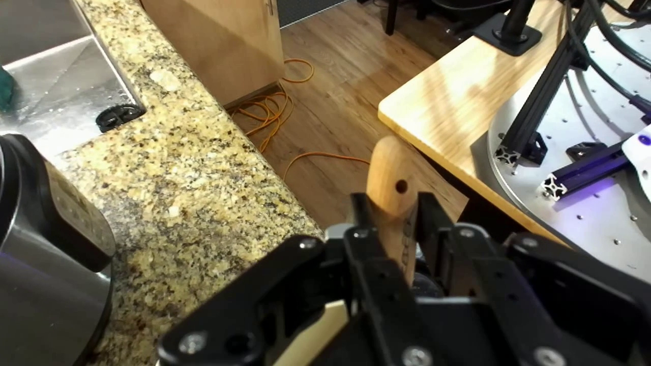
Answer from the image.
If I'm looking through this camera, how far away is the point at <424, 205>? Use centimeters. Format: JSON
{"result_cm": 15.4}
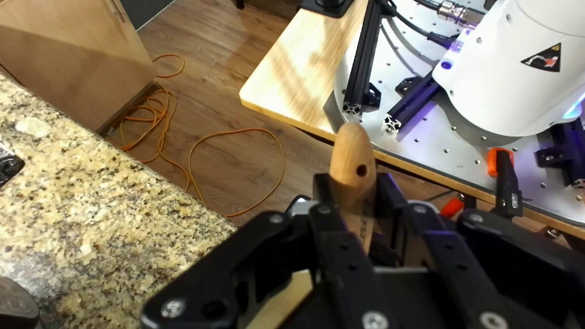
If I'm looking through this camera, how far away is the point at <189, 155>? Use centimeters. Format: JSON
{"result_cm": 152.8}
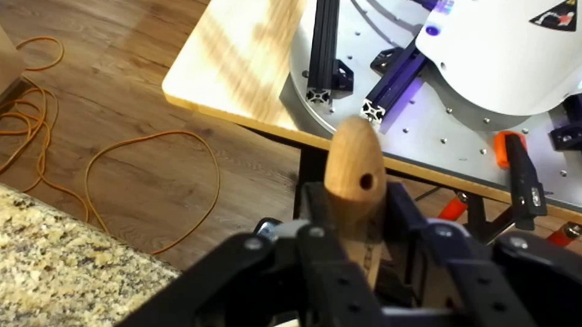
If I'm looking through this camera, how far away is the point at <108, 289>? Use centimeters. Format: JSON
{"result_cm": 41.3}
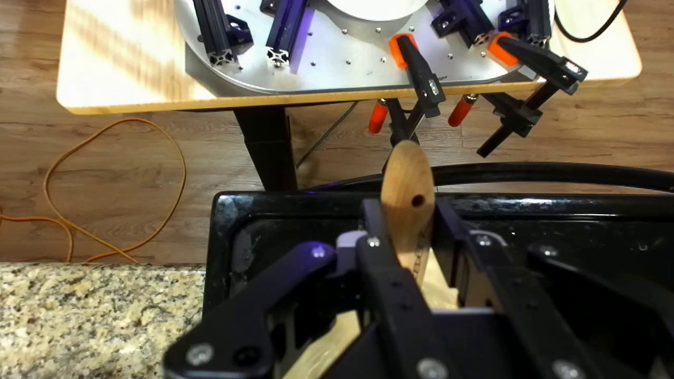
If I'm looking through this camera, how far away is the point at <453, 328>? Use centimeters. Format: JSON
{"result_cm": 9.0}
